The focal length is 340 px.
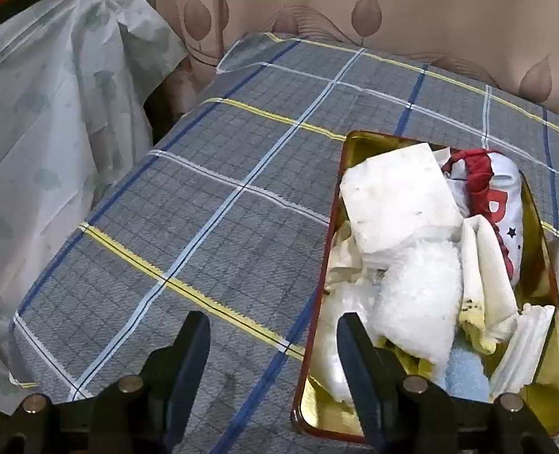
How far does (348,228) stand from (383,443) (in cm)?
17.8

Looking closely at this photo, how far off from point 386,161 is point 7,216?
2.239 feet

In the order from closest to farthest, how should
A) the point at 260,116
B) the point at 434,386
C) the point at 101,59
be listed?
the point at 434,386
the point at 260,116
the point at 101,59

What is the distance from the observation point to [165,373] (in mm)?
82

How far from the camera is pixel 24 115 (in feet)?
1.585

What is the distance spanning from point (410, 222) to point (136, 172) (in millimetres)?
259

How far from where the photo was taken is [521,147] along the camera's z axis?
1.121 ft

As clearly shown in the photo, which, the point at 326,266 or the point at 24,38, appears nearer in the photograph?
the point at 326,266

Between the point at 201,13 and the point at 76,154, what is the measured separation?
0.365 metres

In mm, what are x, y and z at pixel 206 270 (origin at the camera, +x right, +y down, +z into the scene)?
(-56, 33, 251)

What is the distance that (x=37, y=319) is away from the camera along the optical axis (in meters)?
0.219

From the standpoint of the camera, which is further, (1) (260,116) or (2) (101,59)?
(2) (101,59)

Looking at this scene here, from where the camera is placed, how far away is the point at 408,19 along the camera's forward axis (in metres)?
0.413

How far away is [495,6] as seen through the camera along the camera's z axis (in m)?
0.321

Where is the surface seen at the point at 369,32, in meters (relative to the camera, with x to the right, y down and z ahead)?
(0.146, -0.313, 0.462)

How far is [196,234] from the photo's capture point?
0.270 m

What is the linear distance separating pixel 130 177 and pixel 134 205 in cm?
4.0

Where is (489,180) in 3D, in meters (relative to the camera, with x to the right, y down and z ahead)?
(0.151, -0.033, 0.206)

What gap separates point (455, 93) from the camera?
40.7 centimetres

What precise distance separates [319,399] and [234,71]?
0.449 metres

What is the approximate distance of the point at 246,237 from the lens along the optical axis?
0.880 feet

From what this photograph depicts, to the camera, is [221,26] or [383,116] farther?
[221,26]

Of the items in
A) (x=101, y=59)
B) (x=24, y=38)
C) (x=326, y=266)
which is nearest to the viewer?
(x=326, y=266)
